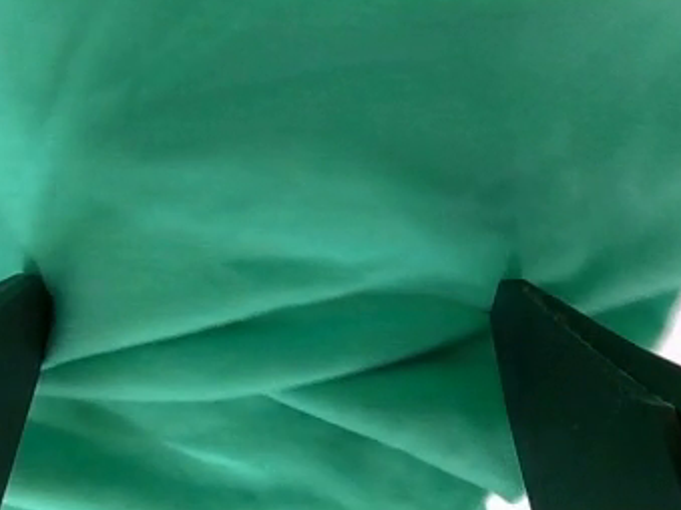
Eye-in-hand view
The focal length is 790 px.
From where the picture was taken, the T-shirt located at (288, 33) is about 11.2 cm away.
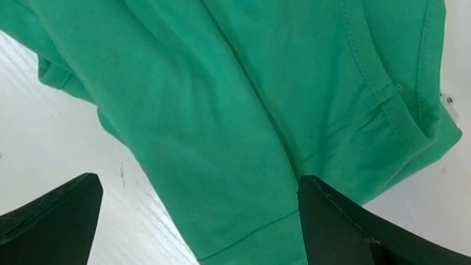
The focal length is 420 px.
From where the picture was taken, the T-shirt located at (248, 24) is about 19.7 cm away.
